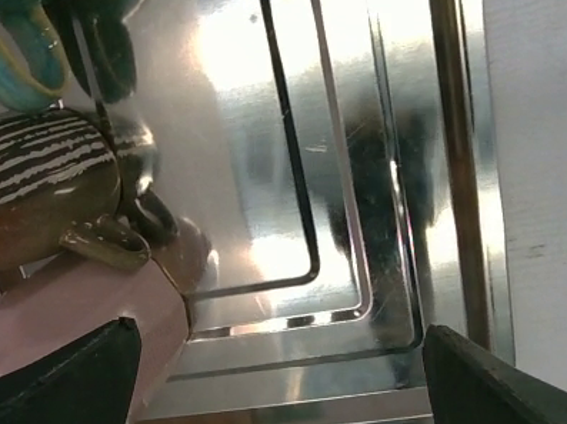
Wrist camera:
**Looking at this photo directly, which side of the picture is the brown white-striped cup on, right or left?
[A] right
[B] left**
[B] left

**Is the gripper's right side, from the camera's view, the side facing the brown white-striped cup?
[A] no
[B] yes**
[A] no

